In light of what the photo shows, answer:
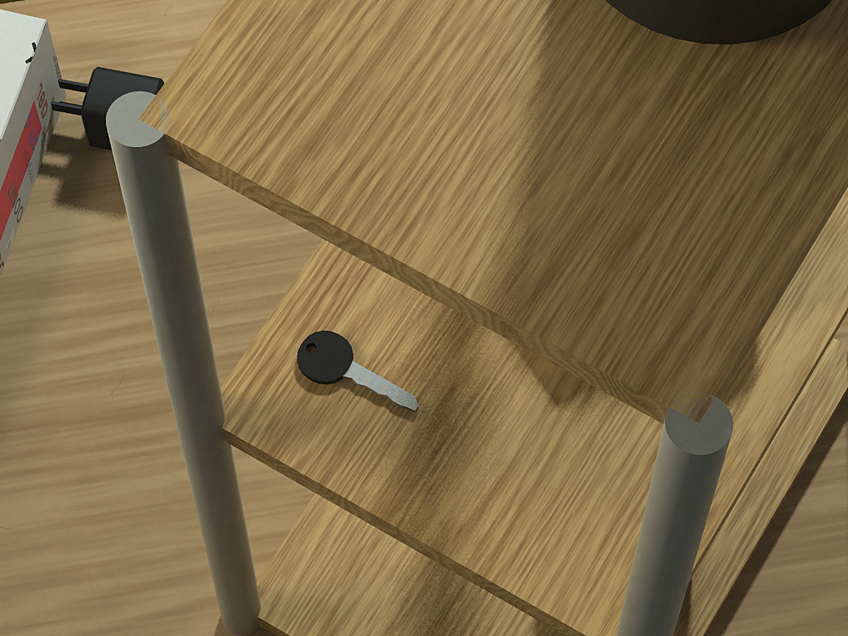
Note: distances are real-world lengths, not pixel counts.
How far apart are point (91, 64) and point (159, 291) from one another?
46.2 centimetres

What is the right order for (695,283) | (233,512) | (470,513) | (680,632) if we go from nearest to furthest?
(695,283) → (470,513) → (233,512) → (680,632)

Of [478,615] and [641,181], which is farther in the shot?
[478,615]

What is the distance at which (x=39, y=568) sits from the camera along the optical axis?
1109 mm

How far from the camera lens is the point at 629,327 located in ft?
2.21

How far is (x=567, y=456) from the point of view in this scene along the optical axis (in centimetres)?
88.7

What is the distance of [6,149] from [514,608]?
0.31 m

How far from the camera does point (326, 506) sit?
1108mm

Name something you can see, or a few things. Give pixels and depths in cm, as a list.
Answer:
- key (342,365): 90.0 cm

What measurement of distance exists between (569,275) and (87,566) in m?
0.49

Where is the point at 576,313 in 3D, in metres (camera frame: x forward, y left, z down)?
(0.675, -0.042, -0.001)

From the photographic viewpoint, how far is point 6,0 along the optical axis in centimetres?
182.2

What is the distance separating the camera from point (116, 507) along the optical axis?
1.12m

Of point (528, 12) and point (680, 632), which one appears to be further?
point (680, 632)

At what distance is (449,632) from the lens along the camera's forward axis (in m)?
1.08

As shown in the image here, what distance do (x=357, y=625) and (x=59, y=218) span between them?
0.25 metres

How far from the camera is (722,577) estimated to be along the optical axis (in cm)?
109.4

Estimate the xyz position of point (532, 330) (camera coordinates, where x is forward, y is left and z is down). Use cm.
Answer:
(67.2, -3.0, 0.3)
